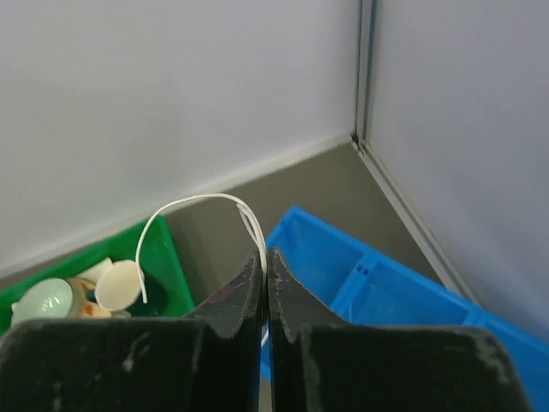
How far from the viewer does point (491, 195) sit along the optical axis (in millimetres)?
452

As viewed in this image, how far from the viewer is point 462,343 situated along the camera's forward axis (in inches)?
1.28

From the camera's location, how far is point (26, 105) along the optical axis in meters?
0.498

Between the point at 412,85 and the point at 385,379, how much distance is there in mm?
585

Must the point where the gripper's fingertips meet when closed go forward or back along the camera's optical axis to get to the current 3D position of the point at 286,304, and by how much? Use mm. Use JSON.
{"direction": "back", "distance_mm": 63}

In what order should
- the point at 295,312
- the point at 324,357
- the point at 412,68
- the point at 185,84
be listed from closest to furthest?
the point at 324,357, the point at 295,312, the point at 412,68, the point at 185,84

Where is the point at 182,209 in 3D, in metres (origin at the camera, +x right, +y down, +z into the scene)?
(-0.202, 0.002, 0.737)

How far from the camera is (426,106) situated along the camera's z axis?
517 mm

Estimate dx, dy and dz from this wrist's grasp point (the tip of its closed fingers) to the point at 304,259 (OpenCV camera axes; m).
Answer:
(0.059, 0.074, 0.477)

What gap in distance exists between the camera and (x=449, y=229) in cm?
58.8

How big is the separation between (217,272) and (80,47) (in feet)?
1.390

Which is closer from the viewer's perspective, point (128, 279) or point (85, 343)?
point (85, 343)

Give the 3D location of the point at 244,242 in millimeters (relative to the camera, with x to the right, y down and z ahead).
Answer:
(-60, 67, 671)

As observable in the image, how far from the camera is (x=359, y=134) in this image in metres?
0.762

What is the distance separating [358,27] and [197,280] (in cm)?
53.8

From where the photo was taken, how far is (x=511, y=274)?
469 millimetres

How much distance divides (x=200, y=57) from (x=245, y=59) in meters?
0.075

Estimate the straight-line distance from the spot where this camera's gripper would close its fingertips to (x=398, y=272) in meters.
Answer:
0.381

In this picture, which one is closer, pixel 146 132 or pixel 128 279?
pixel 128 279

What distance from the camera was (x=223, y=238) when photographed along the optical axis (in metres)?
0.684

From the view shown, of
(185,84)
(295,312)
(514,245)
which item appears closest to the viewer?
(295,312)

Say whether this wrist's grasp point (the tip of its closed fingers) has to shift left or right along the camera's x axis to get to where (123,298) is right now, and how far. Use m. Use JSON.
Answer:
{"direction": "left", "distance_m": 0.233}

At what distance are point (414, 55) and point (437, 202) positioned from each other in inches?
9.82

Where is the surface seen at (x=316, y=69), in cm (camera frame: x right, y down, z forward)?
(7.8, -25.6, 61.5)

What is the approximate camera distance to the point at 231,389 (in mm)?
52

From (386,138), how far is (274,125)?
23.1 centimetres

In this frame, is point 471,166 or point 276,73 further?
point 276,73
